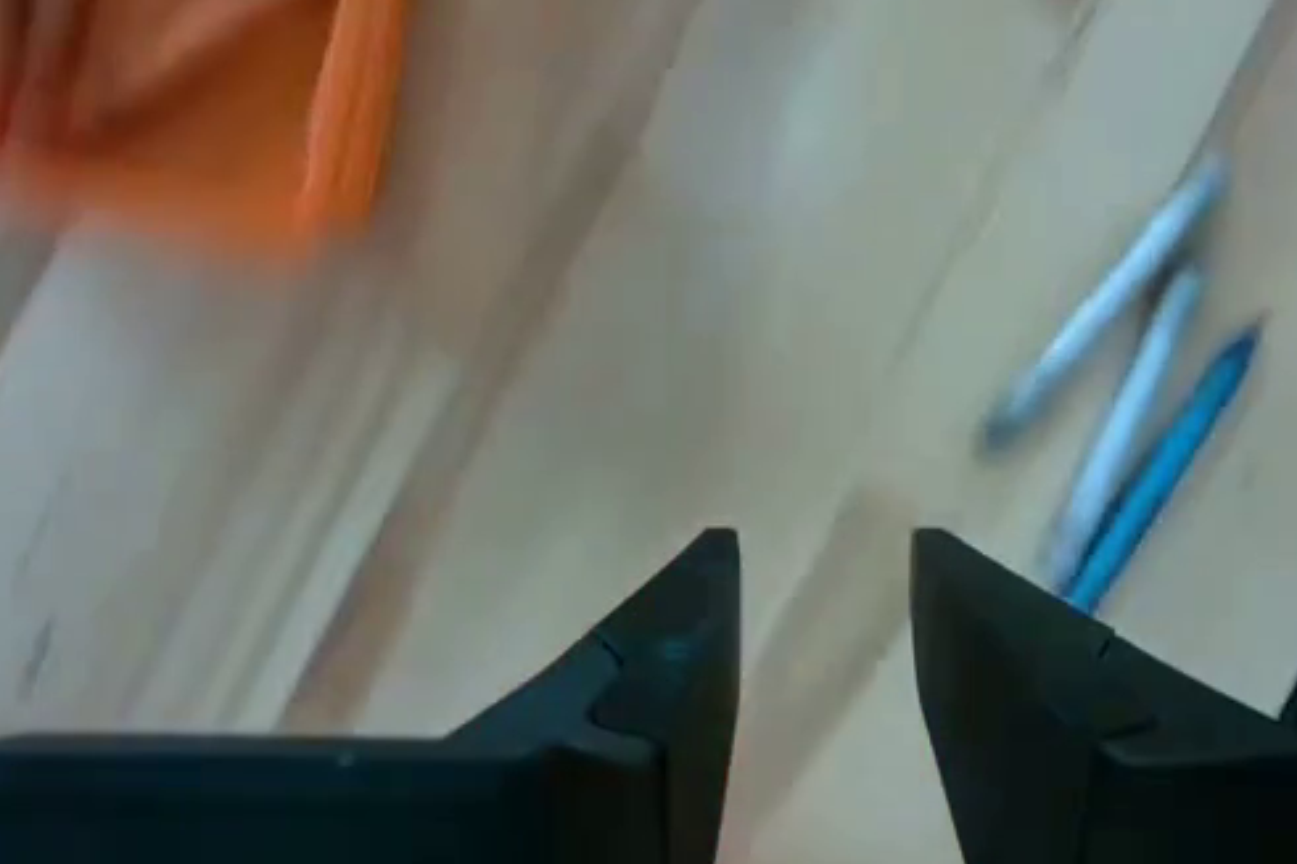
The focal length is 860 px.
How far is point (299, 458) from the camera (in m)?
0.192
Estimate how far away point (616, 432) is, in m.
0.200
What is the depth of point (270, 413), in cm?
19.1
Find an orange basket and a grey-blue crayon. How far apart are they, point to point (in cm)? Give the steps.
Orange basket: pixel (241, 170), depth ≈ 18.1 cm
Grey-blue crayon: pixel (1176, 220), depth ≈ 21.0 cm
Gap across the image ≈ 21.4 cm
Depth gap = 21.0 - 18.1 = 2.9 cm
Distance = √(gap across the image² + depth gap²) = √(21.4² + 2.9²) = 21.6 cm
